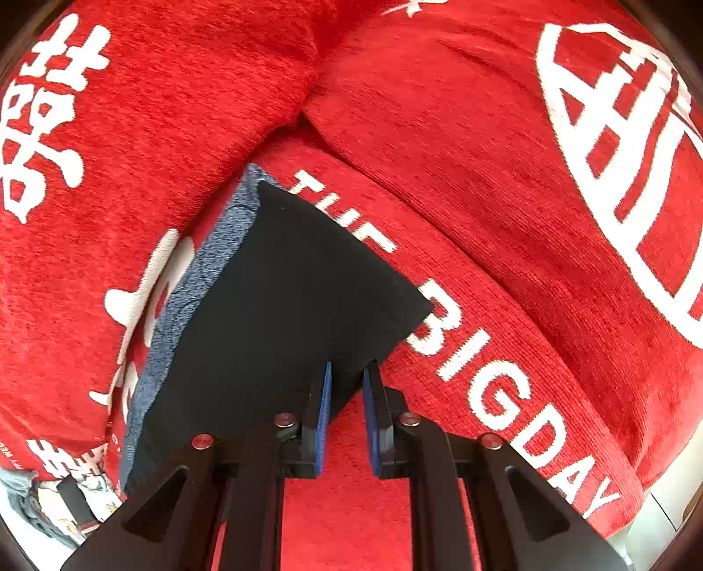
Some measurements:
Query: What is the Euclidean distance between the pants located at (281, 308) and the spot at pixel (168, 102)? Spell it out.
Result: one hundred ninety-one millimetres
Query: What is the Euclidean distance between the spot at pixel (384, 168) and the spot at pixel (531, 312)? Spell it out.
Result: one hundred thirty-six millimetres
Query: What is the Euclidean distance between the red sofa seat located at (505, 352) and the spot at pixel (333, 353)? Spell it out.
Result: ninety-five millimetres
